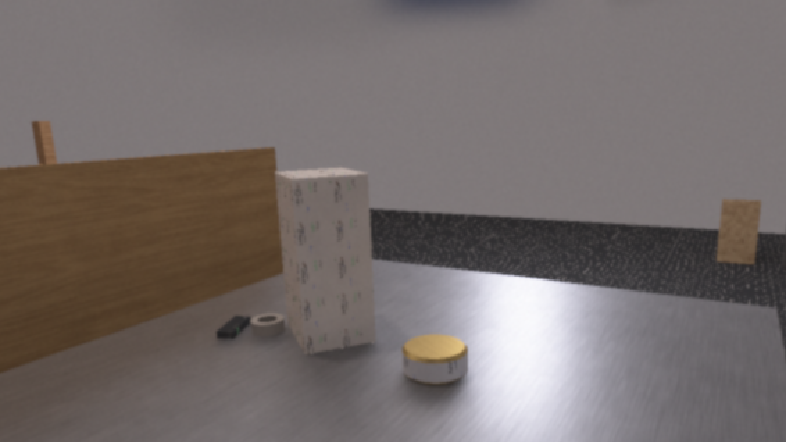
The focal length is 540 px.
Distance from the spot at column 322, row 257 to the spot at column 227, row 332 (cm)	21.7
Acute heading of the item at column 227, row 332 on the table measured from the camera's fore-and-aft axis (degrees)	8
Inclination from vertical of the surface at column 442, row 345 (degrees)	90
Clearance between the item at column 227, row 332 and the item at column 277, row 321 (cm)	1.5
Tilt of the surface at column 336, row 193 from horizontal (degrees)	90
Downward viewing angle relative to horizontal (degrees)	10
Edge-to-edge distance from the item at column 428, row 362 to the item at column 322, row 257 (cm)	8.8
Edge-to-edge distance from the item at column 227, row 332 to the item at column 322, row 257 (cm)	6.5
